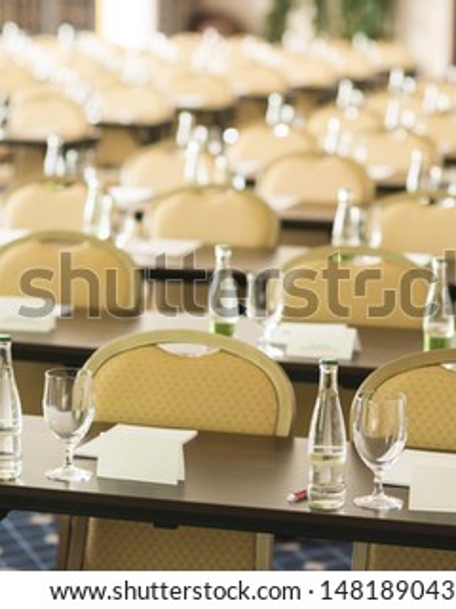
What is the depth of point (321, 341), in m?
4.879
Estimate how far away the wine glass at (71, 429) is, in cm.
344.3
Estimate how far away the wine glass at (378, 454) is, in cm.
327.9
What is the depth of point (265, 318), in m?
4.809
